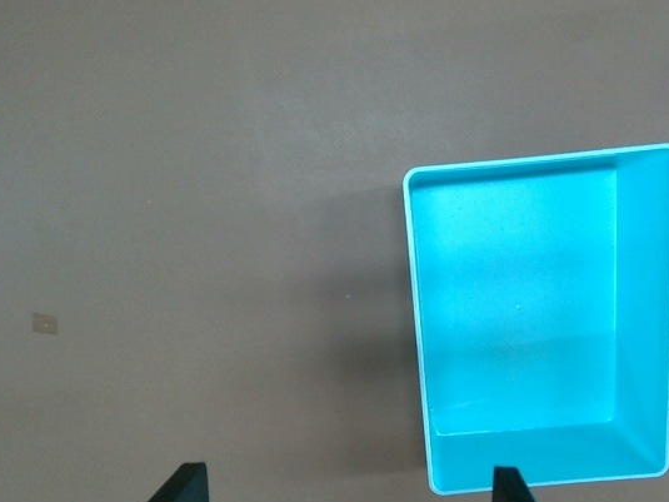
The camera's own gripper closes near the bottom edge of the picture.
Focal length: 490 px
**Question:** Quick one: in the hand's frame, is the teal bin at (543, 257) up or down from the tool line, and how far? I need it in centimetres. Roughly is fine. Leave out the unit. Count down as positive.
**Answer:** -7

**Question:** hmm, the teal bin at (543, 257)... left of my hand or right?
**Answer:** right

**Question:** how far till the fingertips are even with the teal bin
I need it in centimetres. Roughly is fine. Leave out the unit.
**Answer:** 38

